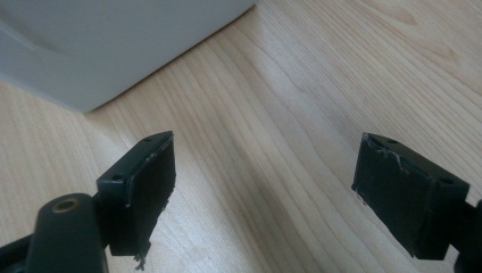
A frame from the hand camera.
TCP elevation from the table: 4.3 cm
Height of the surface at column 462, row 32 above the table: 0.0 cm
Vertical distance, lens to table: 15.3 cm
